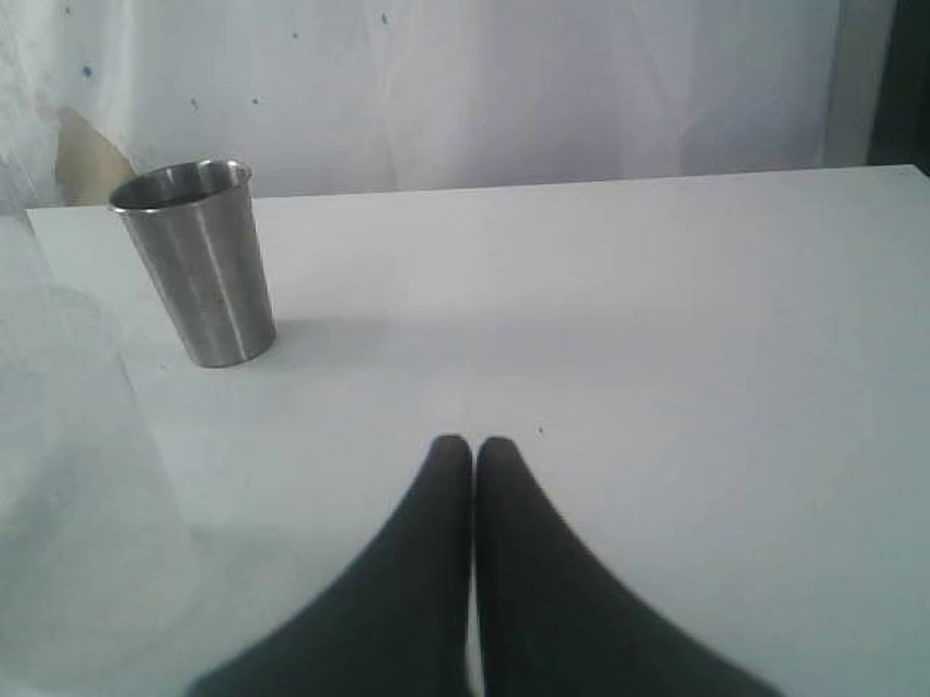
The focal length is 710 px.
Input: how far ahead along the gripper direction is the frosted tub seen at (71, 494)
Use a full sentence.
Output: For the fingertips to be even with the frosted tub seen at (71, 494), the arm must advance 11.8 cm.
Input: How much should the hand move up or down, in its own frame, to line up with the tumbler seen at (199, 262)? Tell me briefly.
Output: You'd move 3.4 cm down.
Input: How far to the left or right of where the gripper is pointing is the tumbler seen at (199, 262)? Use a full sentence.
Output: The off-center distance of the tumbler seen at (199, 262) from the gripper centerline is 14.3 cm to the left.
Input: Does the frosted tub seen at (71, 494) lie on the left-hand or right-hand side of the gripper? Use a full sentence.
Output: In the photo, the frosted tub seen at (71, 494) is found to the left of the gripper.
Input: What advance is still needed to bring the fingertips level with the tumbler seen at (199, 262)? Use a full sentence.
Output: In the pointing direction, the distance still to close between the jaws and the tumbler seen at (199, 262) is 28.1 cm.
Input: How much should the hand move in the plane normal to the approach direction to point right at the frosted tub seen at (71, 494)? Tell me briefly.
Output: Move 13.8 cm to the left and 7.3 cm down.
